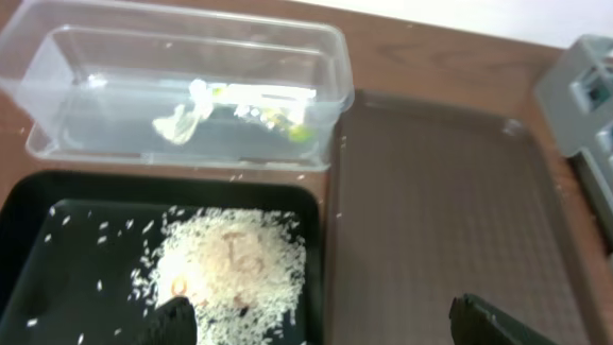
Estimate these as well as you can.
I'd like the distance from the camera to the black tray seen at (38,275).
(A) 81 cm (B) 135 cm (C) 30 cm (D) 49 cm
(C) 30 cm
does the tool need to go right to center on the black tray seen at (38,275)
(A) No (B) Yes
(A) No
